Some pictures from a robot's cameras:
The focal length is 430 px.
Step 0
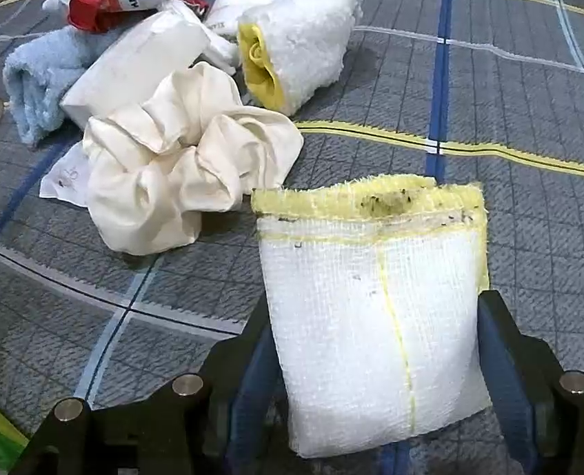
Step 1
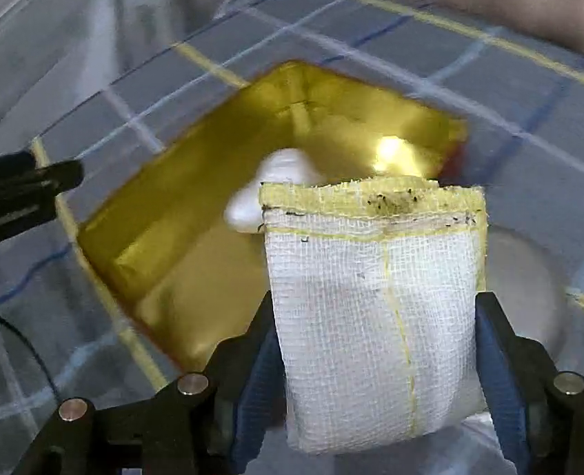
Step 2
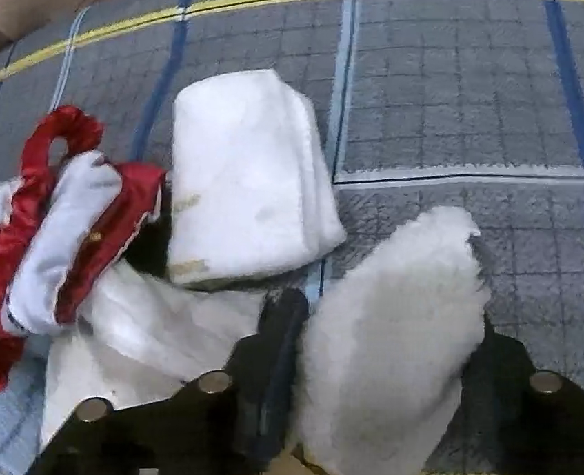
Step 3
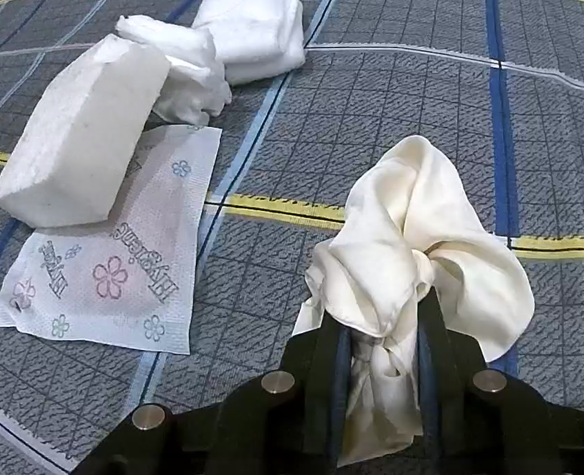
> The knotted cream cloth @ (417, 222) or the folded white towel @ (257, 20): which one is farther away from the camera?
the folded white towel
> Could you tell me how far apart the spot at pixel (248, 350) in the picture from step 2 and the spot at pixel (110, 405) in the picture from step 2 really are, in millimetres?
35 mm
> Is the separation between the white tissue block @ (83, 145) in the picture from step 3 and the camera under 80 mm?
nope
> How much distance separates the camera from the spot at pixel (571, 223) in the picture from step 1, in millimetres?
251 mm
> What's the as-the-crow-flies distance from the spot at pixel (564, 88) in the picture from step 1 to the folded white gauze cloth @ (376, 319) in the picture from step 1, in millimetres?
356 mm
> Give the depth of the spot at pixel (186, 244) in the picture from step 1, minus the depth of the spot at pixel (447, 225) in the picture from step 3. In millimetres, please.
200 mm
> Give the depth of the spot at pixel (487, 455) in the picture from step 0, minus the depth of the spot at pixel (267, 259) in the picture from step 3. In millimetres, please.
-38 mm
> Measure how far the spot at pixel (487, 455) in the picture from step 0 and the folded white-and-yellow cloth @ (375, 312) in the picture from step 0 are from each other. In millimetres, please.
60 mm
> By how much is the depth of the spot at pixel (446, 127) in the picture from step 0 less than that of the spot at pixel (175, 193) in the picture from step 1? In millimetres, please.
129 mm
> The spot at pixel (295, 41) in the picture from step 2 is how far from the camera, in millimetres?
195 mm
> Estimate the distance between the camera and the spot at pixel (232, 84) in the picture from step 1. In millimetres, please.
420 mm
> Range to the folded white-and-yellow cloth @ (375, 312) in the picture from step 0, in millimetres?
97 mm
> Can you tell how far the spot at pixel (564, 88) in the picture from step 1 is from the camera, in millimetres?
319 mm
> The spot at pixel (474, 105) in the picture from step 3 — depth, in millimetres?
168 mm
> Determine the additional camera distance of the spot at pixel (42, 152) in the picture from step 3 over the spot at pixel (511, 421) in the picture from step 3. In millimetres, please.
62 mm
